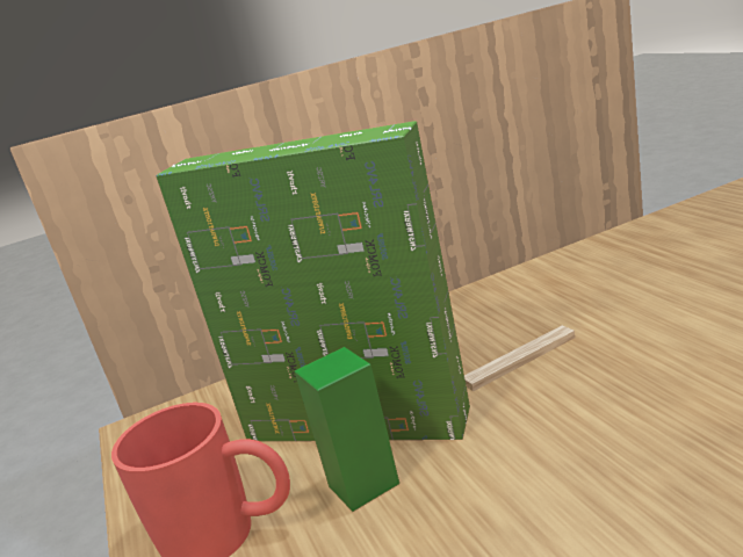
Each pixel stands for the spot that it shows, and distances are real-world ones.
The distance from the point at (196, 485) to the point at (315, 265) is 17.3 centimetres.
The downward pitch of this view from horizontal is 22 degrees.
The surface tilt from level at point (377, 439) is 90 degrees.
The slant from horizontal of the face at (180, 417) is 90 degrees.
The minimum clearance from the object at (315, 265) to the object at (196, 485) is 7.1 centimetres.
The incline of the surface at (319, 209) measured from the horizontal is 90 degrees.
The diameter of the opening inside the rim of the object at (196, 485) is 6.9 centimetres.
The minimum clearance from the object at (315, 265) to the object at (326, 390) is 2.6 centimetres.
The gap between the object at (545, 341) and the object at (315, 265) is 2.3 centimetres.
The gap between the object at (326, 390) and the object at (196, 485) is 3.2 centimetres.
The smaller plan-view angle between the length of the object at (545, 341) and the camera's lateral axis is 29 degrees.
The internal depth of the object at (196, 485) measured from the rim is 8.3 centimetres.
